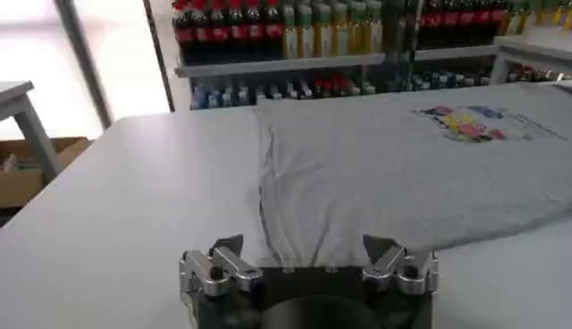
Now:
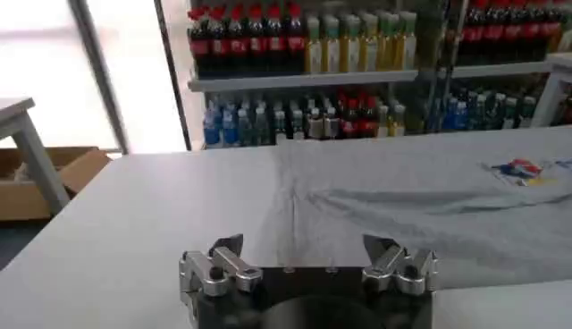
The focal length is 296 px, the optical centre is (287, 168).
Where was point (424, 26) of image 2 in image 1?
[389, 13]
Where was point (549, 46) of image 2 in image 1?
[498, 31]
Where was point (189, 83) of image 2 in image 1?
[176, 70]
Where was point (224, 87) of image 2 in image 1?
[209, 72]
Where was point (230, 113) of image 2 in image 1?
[214, 97]
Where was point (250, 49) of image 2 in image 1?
[231, 37]
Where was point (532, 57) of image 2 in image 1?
[484, 41]
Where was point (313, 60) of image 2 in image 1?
[289, 46]
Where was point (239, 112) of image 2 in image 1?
[224, 96]
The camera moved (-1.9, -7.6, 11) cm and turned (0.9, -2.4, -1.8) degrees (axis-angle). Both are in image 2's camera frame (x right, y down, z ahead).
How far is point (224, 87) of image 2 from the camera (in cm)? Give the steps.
In image 1: (209, 72)
Lens distortion: small
Without the rotation = (209, 72) rotated by (-0.9, 2.4, 1.8) degrees = (225, 76)
Disparity in y = 76 - 87 = -11 px
Pixels from centre = 76 - 168 = -92 px
Depth = (focal length * move down - pixels from centre * move ahead) / disparity = (296 * (-7.6) - (-92) * 11) / (-11) = (-2249.6 - (-1012)) / (-11) = -1237.6 / (-11) = 112.5 cm
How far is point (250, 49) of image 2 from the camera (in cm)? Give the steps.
In image 1: (231, 37)
Lens distortion: small
Without the rotation = (231, 37) rotated by (-0.9, 2.4, 1.8) degrees = (248, 42)
Disparity in y = 42 - 49 = -7 px, too small to triangulate
Depth ~ 109.9 cm
